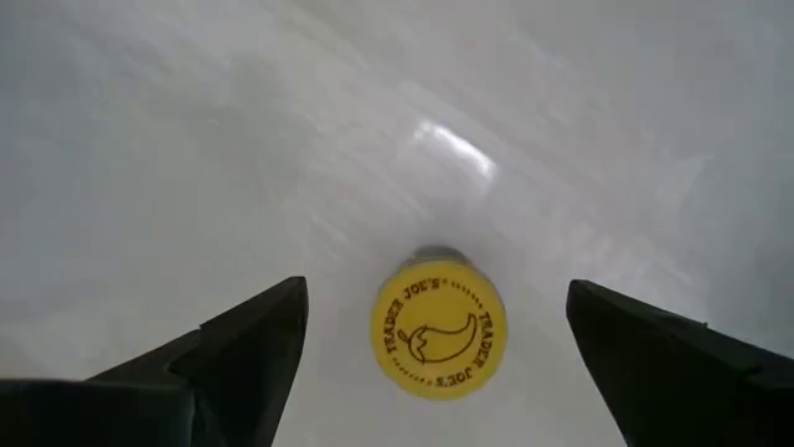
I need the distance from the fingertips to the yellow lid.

Looks like 27 millimetres.

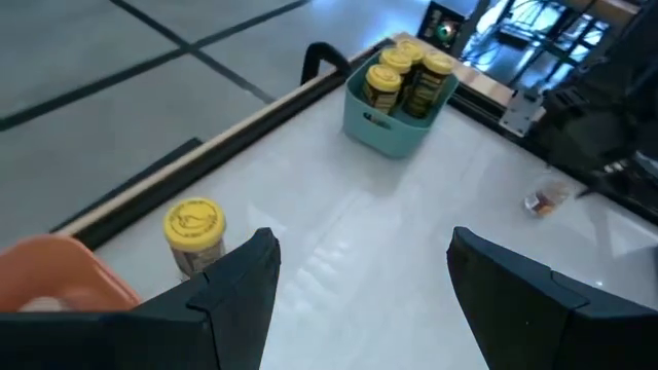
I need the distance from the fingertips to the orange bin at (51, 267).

Looks like 321 millimetres.

